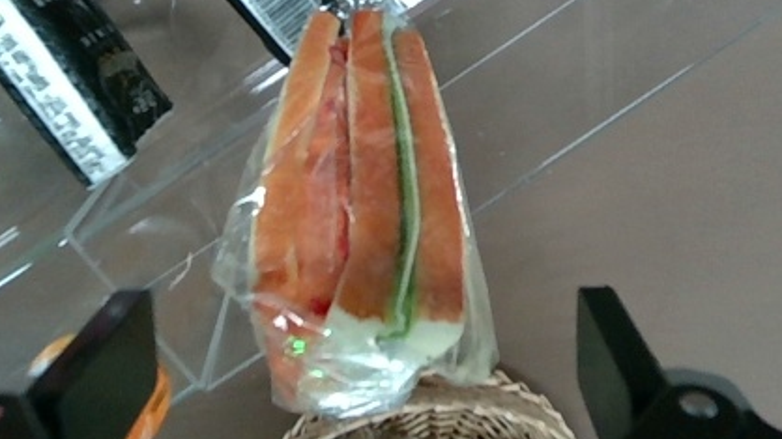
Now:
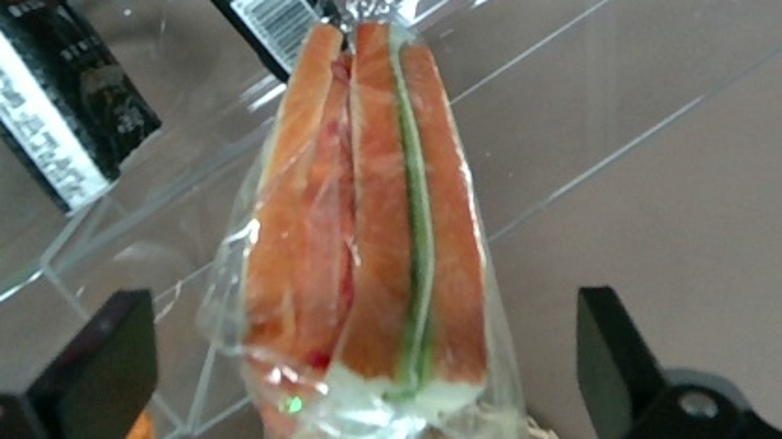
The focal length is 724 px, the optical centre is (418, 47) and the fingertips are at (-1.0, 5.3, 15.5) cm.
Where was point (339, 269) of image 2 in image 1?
[336, 227]
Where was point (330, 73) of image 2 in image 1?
[328, 57]
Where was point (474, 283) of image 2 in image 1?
[455, 238]
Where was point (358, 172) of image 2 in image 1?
[353, 144]
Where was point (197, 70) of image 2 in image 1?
[205, 55]
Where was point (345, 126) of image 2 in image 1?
[341, 103]
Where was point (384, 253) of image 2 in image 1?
[375, 213]
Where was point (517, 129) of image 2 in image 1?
[507, 105]
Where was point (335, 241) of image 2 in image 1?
[333, 203]
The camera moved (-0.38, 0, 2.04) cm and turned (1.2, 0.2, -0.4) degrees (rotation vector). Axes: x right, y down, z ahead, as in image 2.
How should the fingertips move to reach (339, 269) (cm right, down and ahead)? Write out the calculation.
In image 1: (336, 227)
Lens distortion: small
With the camera's turn undone = (336, 227) rotated by (-1.2, -0.2, 0.4) degrees = (332, 243)
Parallax in y = 243 - 269 = -26 px
Pixels from centre = 243 - 47 = 196 px
Depth = (focal length · move down - pixels from centre · move ahead) / parallax = (724 · 0 - 196 · 2.04) / (-26) = (0 - 399.84) / (-26) = -399.84 / (-26) = 15.4 cm
Right of the camera = (x - centre x) · depth / focal length = (339 - 418) · 15.4 / 724 = -1.7 cm
Down from the camera = (y - centre y) · depth / focal length = (269 - 47) · 15.4 / 724 = 4.7 cm
From the fingertips = (right, down, depth) - fingertips = (-1.7, 4.7, 15.4) - (-1.0, 5.3, 15.5) = (-0.7, -0.6, -0.1) cm
Between the fingers? yes
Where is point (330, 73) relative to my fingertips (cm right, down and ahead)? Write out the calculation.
In image 1: (328, 57)
Lens distortion: small
With the camera's turn undone = (328, 57) rotated by (-1.2, -0.2, 0.4) degrees = (325, 72)
Parallax in x = 325 - 330 = -5 px, too small to triangulate
Estimated depth ≈ 20.9 cm
Right of the camera = (x - centre x) · depth / focal length = (330 - 418) · 20.9 / 724 = -2.5 cm
Down from the camera = (y - centre y) · depth / focal length = (73 - 47) · 20.9 / 724 = 0.8 cm
From the fingertips = (right, down, depth) - fingertips = (-2.5, 0.8, 20.9) - (-1.0, 5.3, 15.5) = (-1.5, -4.5, 5.4) cm
Between the fingers? no
